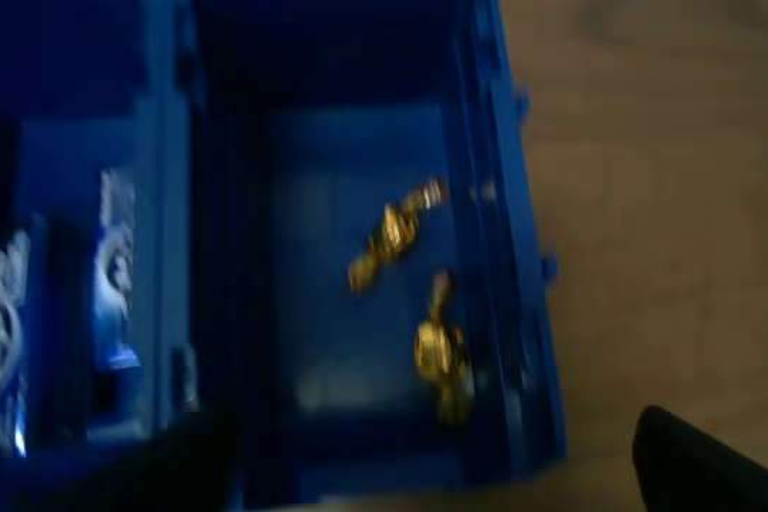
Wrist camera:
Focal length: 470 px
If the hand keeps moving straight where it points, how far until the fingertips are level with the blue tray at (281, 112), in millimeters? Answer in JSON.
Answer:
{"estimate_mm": 143}
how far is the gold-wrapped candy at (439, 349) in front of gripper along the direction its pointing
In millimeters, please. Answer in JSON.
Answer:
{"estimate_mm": 76}
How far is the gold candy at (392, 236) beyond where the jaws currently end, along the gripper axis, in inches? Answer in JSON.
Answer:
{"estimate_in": 4.1}
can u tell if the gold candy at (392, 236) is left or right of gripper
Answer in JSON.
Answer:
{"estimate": "left"}
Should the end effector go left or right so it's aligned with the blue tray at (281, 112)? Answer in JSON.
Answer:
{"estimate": "left"}
